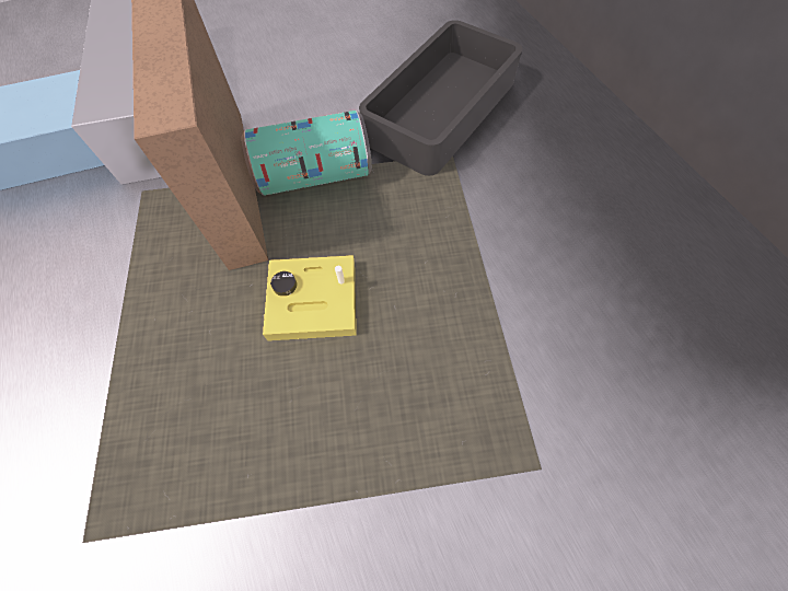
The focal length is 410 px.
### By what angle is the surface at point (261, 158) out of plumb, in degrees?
50 degrees

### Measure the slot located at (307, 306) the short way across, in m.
0.01 metres

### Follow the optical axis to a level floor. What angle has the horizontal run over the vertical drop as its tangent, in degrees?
27 degrees

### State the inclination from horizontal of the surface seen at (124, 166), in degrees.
90 degrees

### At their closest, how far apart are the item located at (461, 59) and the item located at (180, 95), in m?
0.13 metres

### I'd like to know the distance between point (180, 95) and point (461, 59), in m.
0.39 metres

